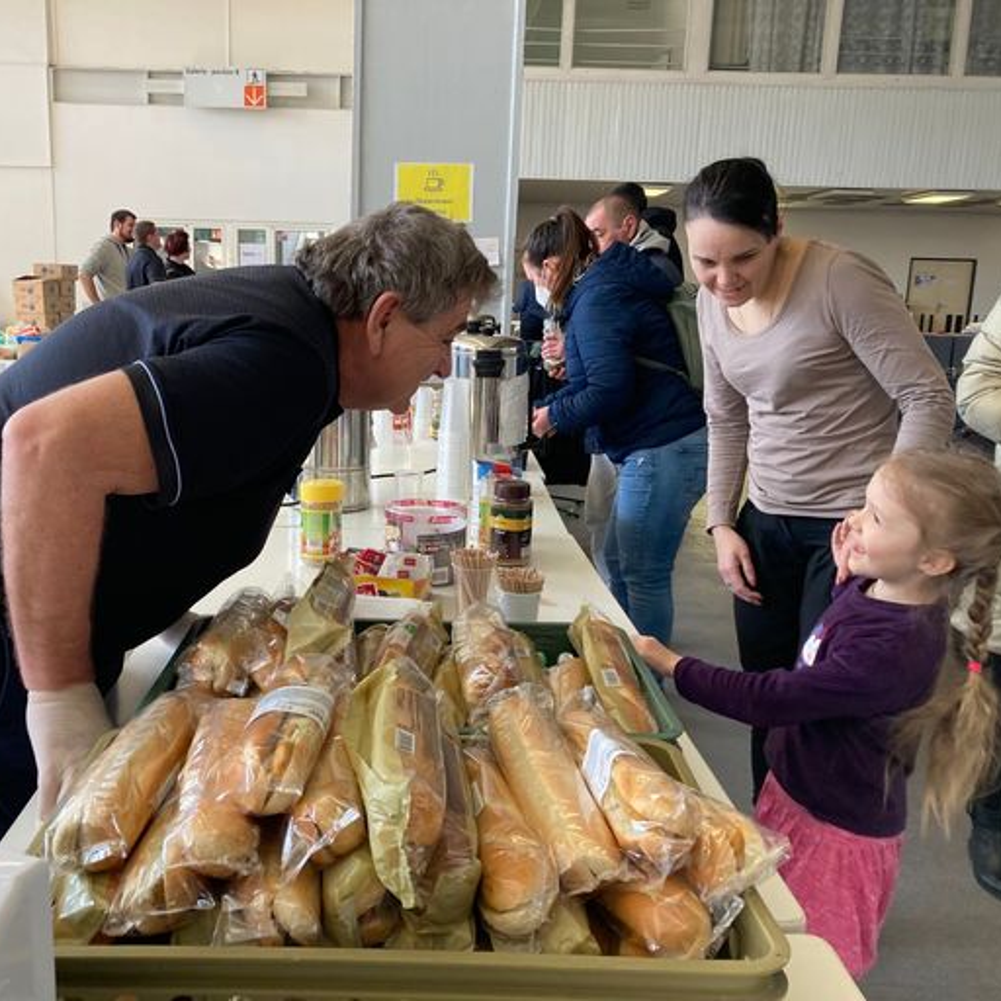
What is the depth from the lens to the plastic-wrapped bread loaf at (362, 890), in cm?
71.4
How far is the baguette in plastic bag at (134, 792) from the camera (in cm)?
79.6
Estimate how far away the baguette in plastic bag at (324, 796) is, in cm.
73.2
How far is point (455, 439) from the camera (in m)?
2.432
